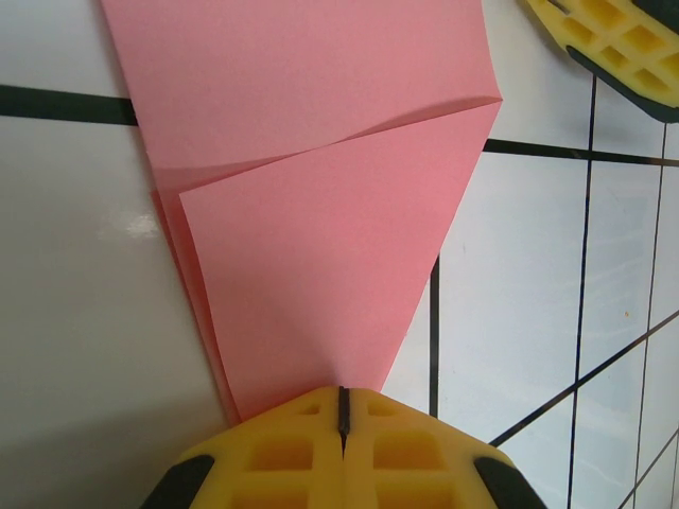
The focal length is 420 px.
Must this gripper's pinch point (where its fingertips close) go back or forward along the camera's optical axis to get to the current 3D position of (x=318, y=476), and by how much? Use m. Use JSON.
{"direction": "back", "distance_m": 0.034}

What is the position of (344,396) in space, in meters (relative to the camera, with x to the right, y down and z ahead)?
(0.001, 0.028, 0.085)

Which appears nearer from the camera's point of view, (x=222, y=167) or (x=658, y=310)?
(x=222, y=167)

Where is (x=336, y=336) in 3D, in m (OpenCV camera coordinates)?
(0.000, 0.018, 0.095)

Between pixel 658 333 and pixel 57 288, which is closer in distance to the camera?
pixel 57 288

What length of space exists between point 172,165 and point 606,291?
20.3 centimetres

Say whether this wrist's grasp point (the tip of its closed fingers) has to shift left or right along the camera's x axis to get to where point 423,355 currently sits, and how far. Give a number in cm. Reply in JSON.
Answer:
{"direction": "right", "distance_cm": 2.2}

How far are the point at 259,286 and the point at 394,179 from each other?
0.139ft

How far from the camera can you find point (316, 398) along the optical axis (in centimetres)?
8.5

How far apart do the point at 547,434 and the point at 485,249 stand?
9.5 cm

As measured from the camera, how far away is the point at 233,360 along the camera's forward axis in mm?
79

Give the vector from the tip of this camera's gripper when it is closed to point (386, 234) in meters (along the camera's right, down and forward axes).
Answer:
(0.010, -0.040, 0.008)

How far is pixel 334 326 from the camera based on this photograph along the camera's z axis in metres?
0.094

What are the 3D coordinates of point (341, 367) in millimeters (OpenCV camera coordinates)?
(1, 25, 96)

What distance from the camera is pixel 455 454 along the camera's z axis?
65mm

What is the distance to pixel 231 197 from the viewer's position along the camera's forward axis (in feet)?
0.250

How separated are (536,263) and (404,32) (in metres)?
0.095

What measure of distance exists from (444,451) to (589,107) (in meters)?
0.159

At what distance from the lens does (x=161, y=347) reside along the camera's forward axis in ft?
0.232

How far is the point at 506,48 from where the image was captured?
0.126m

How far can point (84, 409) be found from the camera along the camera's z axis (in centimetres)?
6.4

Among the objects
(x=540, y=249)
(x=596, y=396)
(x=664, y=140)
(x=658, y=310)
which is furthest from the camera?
(x=658, y=310)

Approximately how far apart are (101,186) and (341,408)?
56 millimetres

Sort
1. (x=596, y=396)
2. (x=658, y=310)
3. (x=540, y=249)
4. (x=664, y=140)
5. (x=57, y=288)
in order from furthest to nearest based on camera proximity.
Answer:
(x=658, y=310)
(x=664, y=140)
(x=596, y=396)
(x=540, y=249)
(x=57, y=288)

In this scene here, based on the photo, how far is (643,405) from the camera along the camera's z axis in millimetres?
256

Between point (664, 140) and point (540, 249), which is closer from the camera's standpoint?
point (540, 249)

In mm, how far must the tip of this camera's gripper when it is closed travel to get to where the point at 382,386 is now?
15
